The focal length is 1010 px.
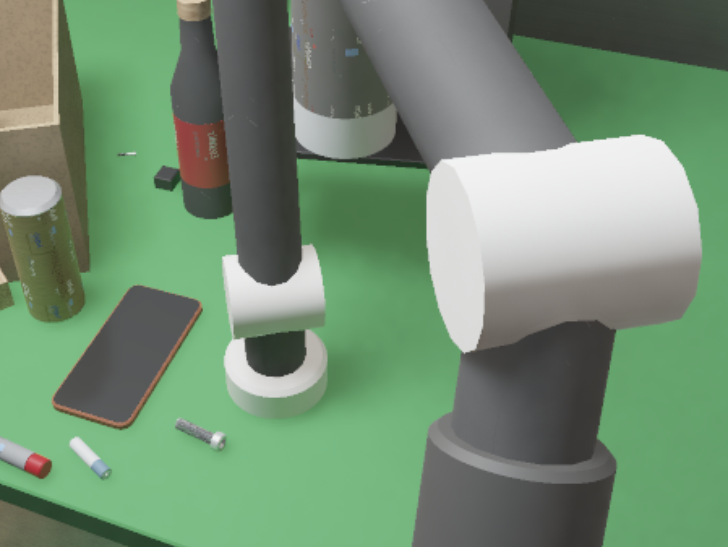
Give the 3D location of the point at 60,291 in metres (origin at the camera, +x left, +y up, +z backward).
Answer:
(0.268, -0.016, -0.873)

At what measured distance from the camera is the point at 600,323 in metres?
0.336

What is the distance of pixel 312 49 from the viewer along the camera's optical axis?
0.785m

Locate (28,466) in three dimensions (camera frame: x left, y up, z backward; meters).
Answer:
(0.261, -0.151, -0.768)

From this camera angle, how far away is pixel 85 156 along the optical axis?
42.61 inches

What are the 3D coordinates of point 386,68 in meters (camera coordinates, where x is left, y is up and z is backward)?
(-0.009, 0.079, -0.392)

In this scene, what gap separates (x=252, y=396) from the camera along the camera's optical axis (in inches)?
31.87

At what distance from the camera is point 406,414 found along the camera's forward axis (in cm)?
83.6

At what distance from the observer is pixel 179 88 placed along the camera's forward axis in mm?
918

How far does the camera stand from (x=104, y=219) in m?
1.007

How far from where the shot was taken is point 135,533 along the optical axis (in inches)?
29.47

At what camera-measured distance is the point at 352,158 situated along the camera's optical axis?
0.846m
